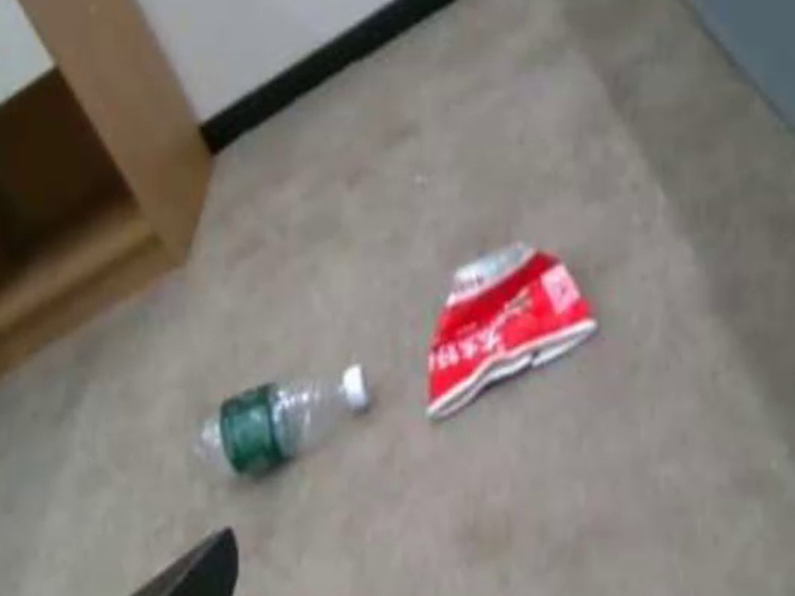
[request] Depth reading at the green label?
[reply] About 710 mm
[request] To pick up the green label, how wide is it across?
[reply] About 52 mm
